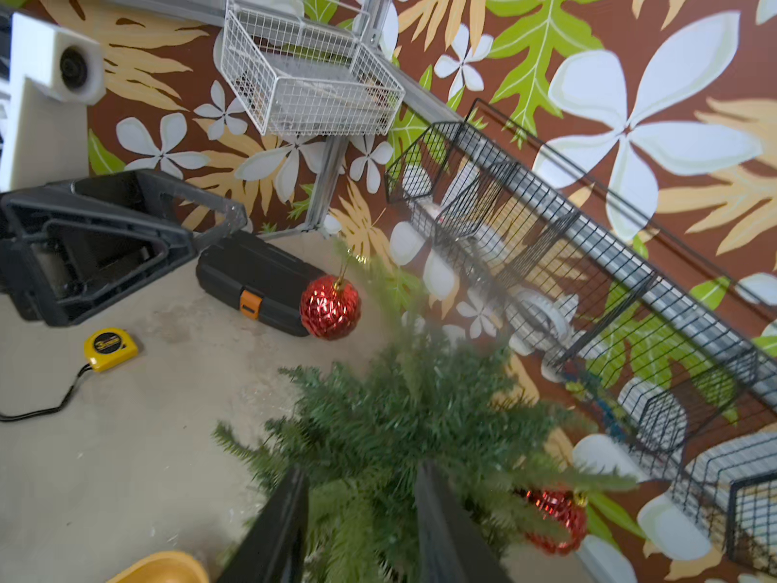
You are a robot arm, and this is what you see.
### If the end effector travels 30cm straight along where it's pointed, does it stop short of the yellow tray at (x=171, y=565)? Write 1 for yes and 0 for no.
0

### Tell me the sideways offset of the yellow tray relative to the end effector. Answer in centimetres. No need to be exact.
20cm to the left

### Does the robot need to move its hand up or down, as its camera sees things, to point at the yellow tray?
down

